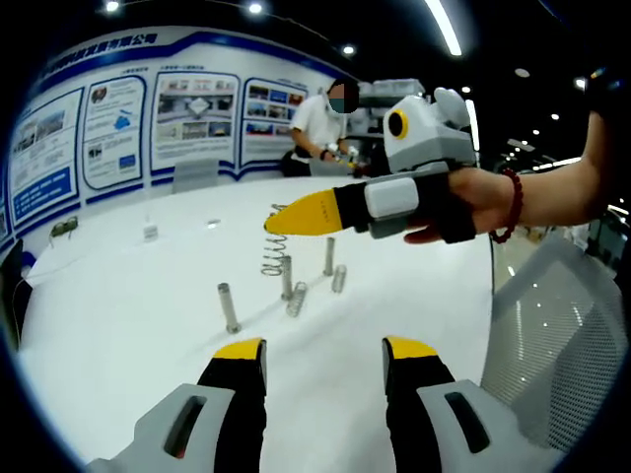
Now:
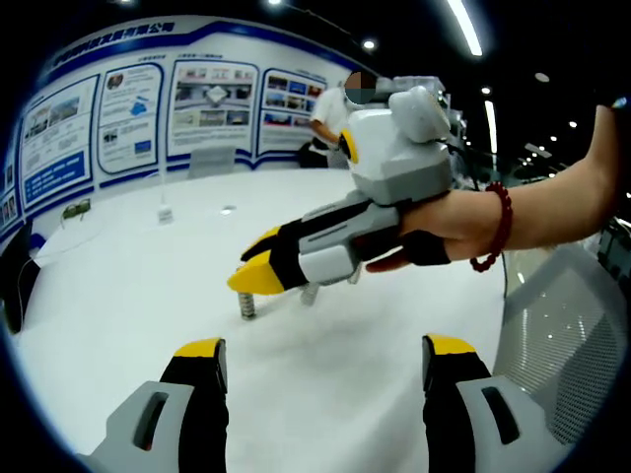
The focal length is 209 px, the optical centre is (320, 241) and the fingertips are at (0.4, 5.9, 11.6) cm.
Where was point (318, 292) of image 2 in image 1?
[304, 301]
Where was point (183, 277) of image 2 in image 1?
[172, 294]
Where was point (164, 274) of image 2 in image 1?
[153, 292]
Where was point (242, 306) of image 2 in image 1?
[227, 321]
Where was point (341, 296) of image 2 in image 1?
[328, 302]
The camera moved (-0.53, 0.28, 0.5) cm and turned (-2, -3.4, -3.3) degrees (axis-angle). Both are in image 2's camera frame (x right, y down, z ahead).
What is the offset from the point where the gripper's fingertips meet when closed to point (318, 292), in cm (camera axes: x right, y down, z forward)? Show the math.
In image 1: (304, 301)
Lens distortion: small
Without the rotation = (304, 301) rotated by (2, 3.4, 3.3) degrees = (313, 292)
Disparity in x = 313 - 318 = -5 px, too small to triangulate
Estimated depth ≈ 25.3 cm
Right of the camera = (x - centre x) * depth / focal length = (318 - 320) * 25.3 / 209 = -0.2 cm
Down from the camera = (y - centre y) * depth / focal length = (292 - 241) * 25.3 / 209 = 6.2 cm
From the fingertips = (right, down, depth) - fingertips = (-0.2, 6.2, 25.3) - (0.4, 5.9, 11.6) = (-0.6, 0.3, 13.7) cm
Would the fingertips close on that exact spot? no
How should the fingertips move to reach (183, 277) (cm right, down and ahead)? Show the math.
In image 1: (172, 294)
Lens distortion: too large to triangulate
Estimated depth ≈ 24.1 cm
Right of the camera ≈ -18.8 cm
Down from the camera ≈ 4.9 cm
From the fingertips = (right, down, depth) - fingertips = (-18.8, 4.9, 24.1) - (0.4, 5.9, 11.6) = (-19.2, -1.0, 12.5) cm
Would the fingertips close on that exact spot? no
